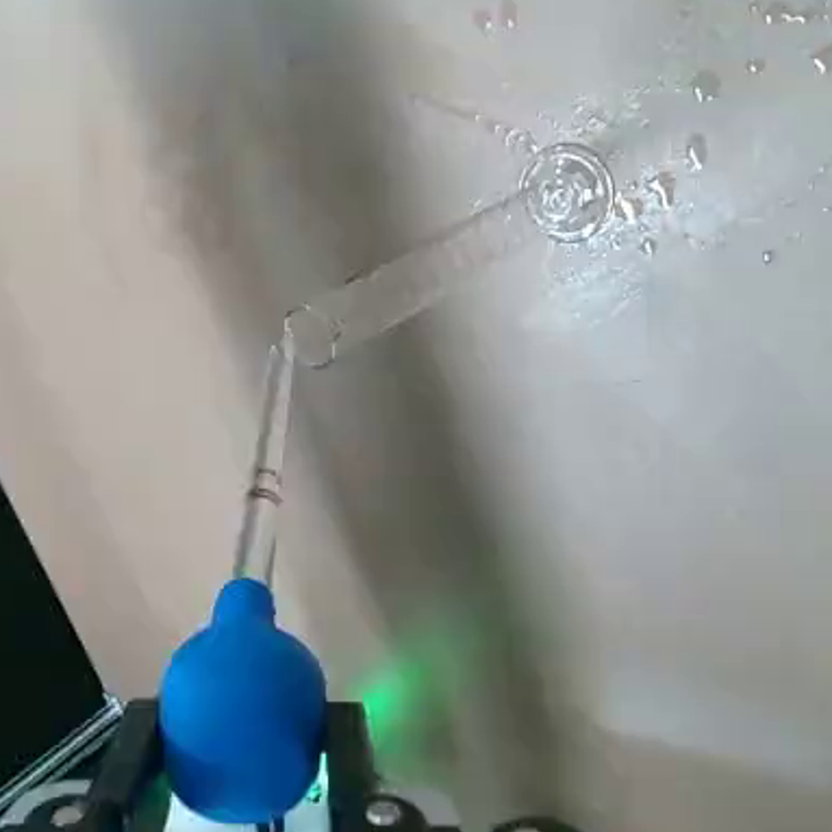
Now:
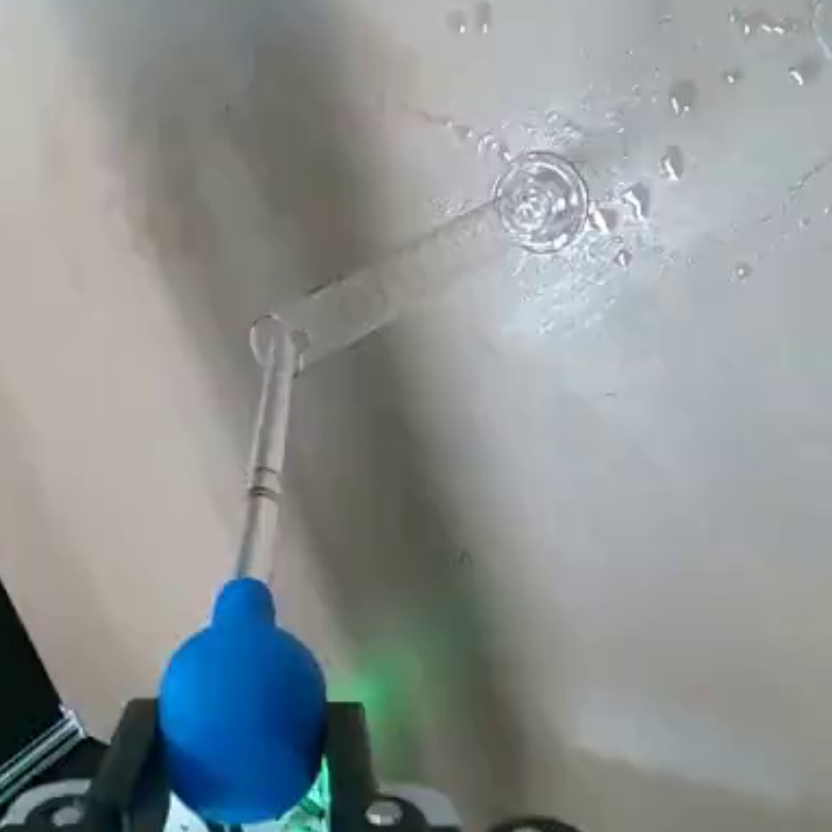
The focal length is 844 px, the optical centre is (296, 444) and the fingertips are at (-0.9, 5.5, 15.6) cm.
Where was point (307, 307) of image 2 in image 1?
[338, 298]
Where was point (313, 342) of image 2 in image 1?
[345, 332]
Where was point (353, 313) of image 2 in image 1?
[382, 305]
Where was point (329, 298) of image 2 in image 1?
[358, 290]
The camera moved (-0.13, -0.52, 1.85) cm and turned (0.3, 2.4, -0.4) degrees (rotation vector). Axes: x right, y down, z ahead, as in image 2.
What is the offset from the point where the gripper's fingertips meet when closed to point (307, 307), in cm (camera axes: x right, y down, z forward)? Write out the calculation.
Match in image 1: (338, 298)
Lens distortion: small
With the camera's turn undone = (338, 298) rotated by (-0.3, -2.4, 0.4) degrees = (304, 303)
Parallax in y = 303 - 307 = -4 px, too small to triangulate
Estimated depth ≈ 36.1 cm
Right of the camera = (x - centre x) · depth / focal length = (307 - 296) · 36.1 / 844 = 0.5 cm
Down from the camera = (y - centre y) · depth / focal length = (307 - 444) · 36.1 / 844 = -5.9 cm
From the fingertips = (right, down, depth) - fingertips = (0.5, -5.9, 36.1) - (-0.9, 5.5, 15.6) = (1.4, -11.4, 20.5) cm
Would the fingertips close on that exact spot? no
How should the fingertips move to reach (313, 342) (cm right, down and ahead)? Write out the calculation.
Match in image 1: (345, 332)
Lens distortion: small
With the camera's turn undone = (345, 332) rotated by (-0.3, -2.4, 0.4) degrees = (310, 337)
Parallax in y = 337 - 342 = -5 px, too small to triangulate
Estimated depth ≈ 35.9 cm
Right of the camera = (x - centre x) · depth / focal length = (313 - 296) · 35.9 / 844 = 0.7 cm
Down from the camera = (y - centre y) · depth / focal length = (342 - 444) · 35.9 / 844 = -4.3 cm
From the fingertips = (right, down, depth) - fingertips = (0.7, -4.3, 35.9) - (-0.9, 5.5, 15.6) = (1.6, -9.8, 20.3) cm
Would the fingertips close on that exact spot? no
